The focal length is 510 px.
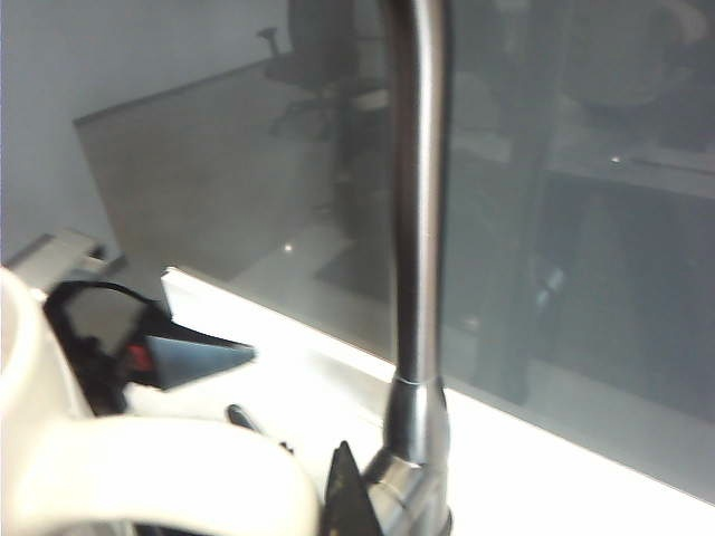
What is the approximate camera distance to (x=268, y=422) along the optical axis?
0.426 meters

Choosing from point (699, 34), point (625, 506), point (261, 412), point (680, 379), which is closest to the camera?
point (699, 34)

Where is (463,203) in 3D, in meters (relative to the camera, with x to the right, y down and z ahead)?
(0.055, -0.035, 0.282)

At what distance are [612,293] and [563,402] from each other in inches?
3.47

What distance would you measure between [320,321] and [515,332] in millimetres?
174

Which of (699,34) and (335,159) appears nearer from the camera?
(699,34)

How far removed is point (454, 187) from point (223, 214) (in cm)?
22.5

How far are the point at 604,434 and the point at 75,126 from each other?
0.536m

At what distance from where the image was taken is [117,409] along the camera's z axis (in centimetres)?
33.1

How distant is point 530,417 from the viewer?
0.335m

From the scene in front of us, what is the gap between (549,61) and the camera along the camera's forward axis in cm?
22.0

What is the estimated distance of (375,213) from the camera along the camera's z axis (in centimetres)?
32.5

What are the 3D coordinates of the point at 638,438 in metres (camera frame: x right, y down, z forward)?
(0.157, 0.098, 0.292)

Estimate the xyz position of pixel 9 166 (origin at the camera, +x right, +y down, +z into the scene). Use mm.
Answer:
(-451, -126, 647)

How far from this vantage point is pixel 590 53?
20.9 cm

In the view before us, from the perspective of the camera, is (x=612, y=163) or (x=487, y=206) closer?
(x=612, y=163)

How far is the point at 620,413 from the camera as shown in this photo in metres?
0.291

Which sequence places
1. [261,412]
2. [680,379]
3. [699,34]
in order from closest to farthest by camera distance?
[699,34] → [680,379] → [261,412]

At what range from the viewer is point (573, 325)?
28.0 centimetres

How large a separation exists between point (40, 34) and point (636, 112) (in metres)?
0.514

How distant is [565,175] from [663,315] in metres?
0.084

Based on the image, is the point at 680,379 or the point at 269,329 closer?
the point at 680,379

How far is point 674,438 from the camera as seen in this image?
0.914ft
